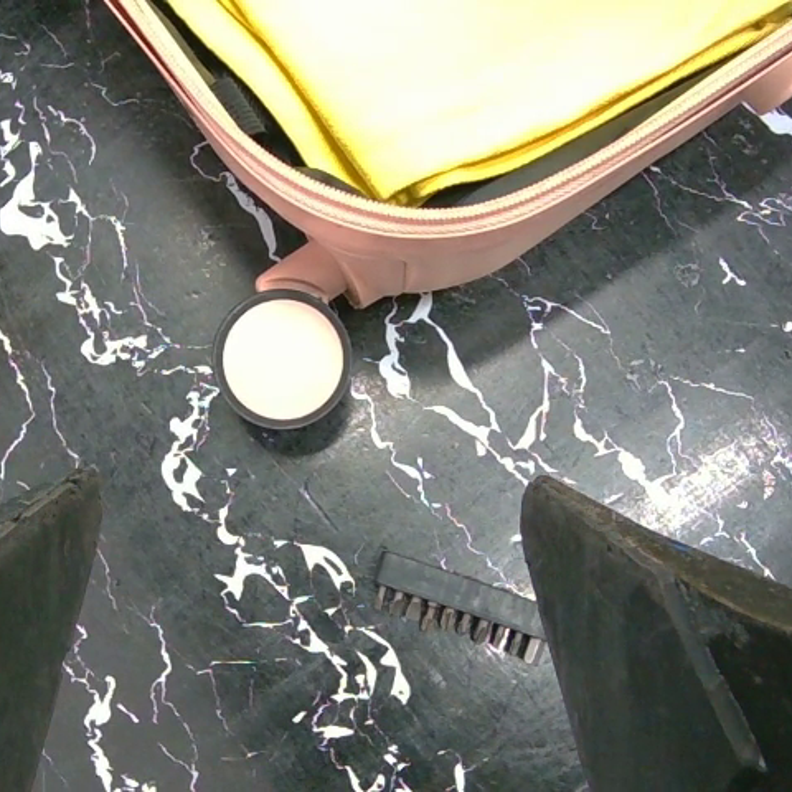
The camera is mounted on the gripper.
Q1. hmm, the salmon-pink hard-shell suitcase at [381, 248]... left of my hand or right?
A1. right

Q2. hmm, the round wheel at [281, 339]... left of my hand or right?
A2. left

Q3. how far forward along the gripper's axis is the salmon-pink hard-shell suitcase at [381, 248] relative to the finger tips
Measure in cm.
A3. 10.4 cm

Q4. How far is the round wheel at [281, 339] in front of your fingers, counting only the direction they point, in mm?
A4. 112 mm

